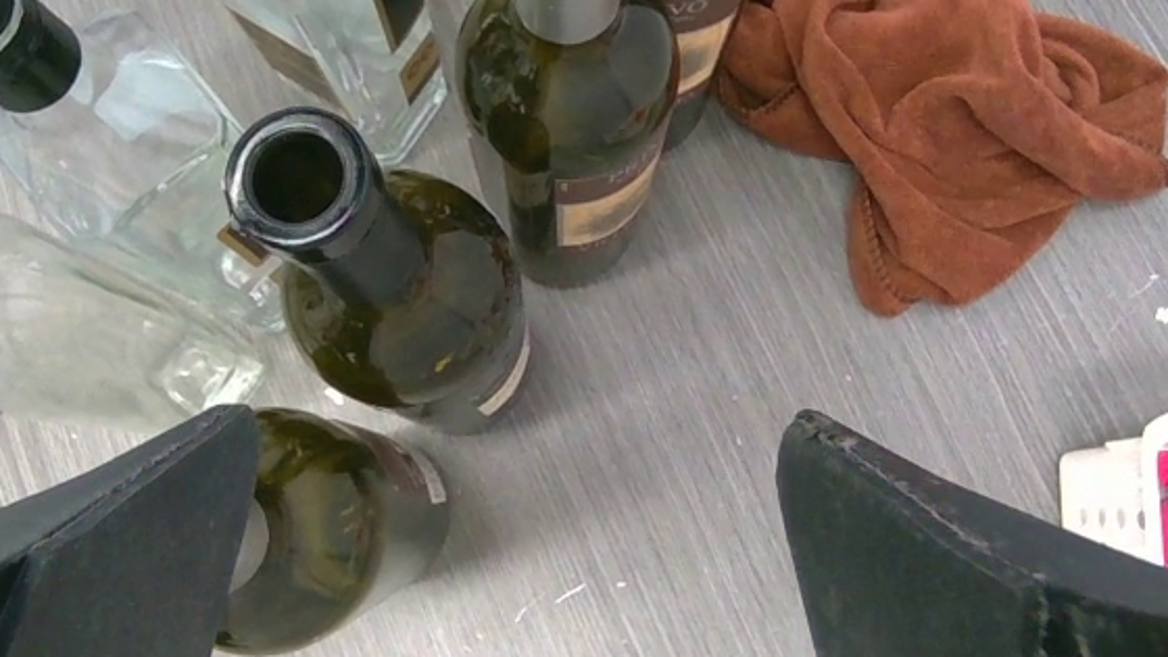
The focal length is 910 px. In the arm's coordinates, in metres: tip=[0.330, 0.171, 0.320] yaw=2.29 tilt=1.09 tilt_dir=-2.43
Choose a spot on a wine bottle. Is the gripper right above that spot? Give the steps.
Wine bottle: pixel (405, 299)
Where the gripper would land: (513, 485)
Offset right in the image ≈ -0.029 m
Offset up in the image ≈ 0.043 m
Image right, in the arm's axes = (cos(yaw), sin(yaw)) = (cos(2.29), sin(2.29)) = (-0.659, 0.752)
Image up, in the arm's axes = (-sin(yaw), cos(yaw)) = (-0.752, -0.659)
Move = offset right · image right + offset up · image up = -0.029 · (-0.659, 0.752) + 0.043 · (-0.752, -0.659) = (-0.013, -0.050) m
Goal = tip + move = (0.330, 0.171) + (-0.013, -0.050) = (0.317, 0.121) m
Distance to move = √((-0.013)² + (-0.050)²) = 0.052 m
Lined up (within 0.02 m)? 0.052 ≥ 0.02, so no
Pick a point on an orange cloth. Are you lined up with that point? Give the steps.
Orange cloth: pixel (904, 74)
Where the gripper would land: (513, 485)
Offset right in the image ≈ 0.186 m
Offset up in the image ≈ 0.191 m
Image right, in the arm's axes = (cos(yaw), sin(yaw)) = (cos(2.29), sin(2.29)) = (-0.659, 0.752)
Image up, in the arm's axes = (-sin(yaw), cos(yaw)) = (-0.752, -0.659)
Move = offset right · image right + offset up · image up = 0.186 · (-0.659, 0.752) + 0.191 · (-0.752, -0.659) = (-0.266, 0.014) m
Goal = tip + move = (0.330, 0.171) + (-0.266, 0.014) = (0.064, 0.185) m
Distance to move = √((-0.266)² + 0.014²) = 0.266 m
Lined up (within 0.02 m)? 0.266 ≥ 0.02, so no
